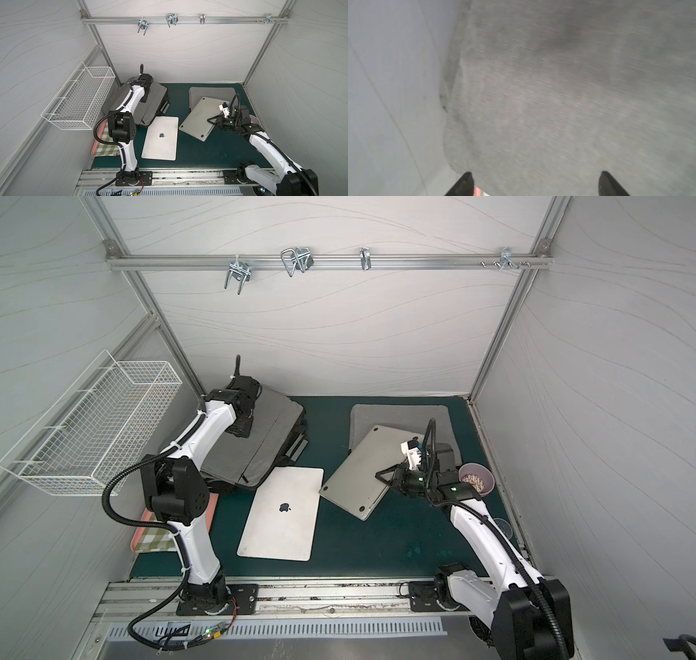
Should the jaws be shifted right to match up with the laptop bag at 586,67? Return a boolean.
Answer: true
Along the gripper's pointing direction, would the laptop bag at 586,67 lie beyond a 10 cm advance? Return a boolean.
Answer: false
